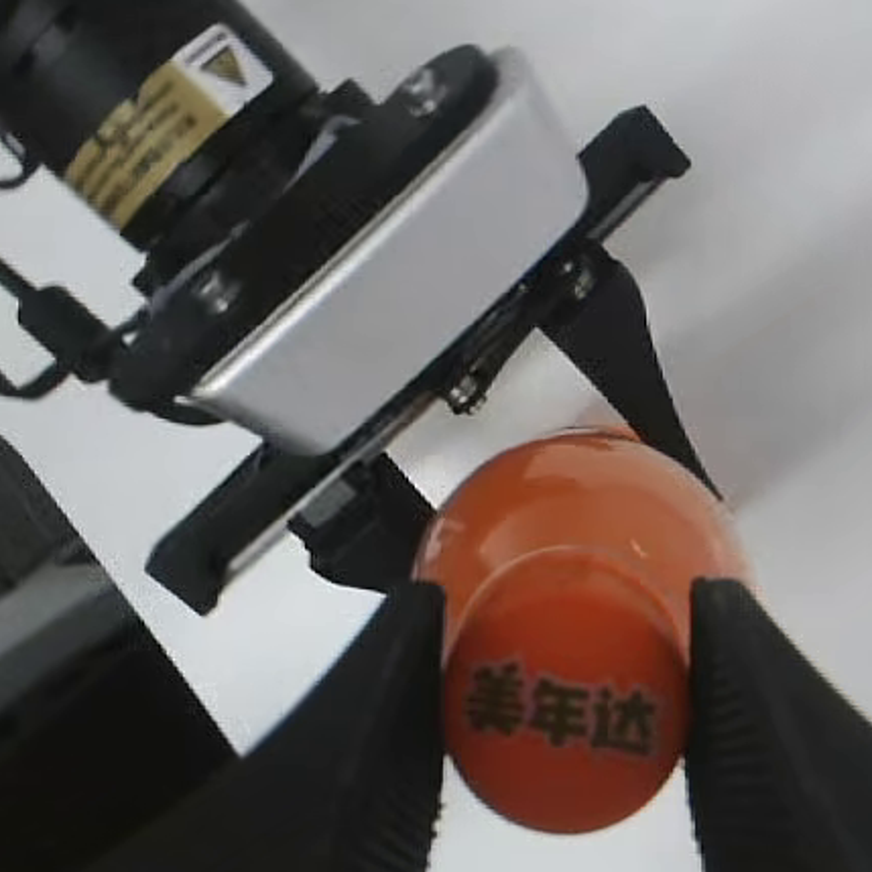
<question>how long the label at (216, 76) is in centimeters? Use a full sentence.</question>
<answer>The estimated length of the label at (216, 76) is 4.4 cm.</answer>
